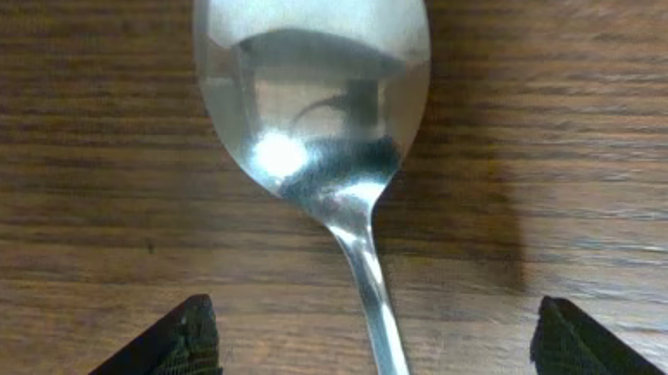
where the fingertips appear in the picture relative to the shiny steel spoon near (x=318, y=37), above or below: below
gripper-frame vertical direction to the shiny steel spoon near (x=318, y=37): up
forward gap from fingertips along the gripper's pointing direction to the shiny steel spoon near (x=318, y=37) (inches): 0.7
